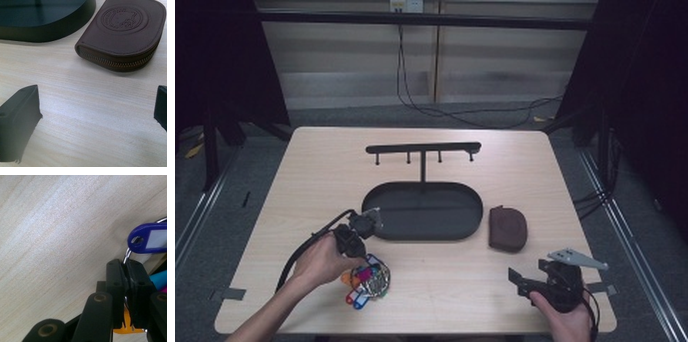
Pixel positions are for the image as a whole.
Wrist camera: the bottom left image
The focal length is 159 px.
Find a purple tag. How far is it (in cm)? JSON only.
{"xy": [165, 237], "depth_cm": 8.4}
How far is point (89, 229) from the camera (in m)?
0.101
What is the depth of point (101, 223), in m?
0.100
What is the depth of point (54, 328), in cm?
5.7
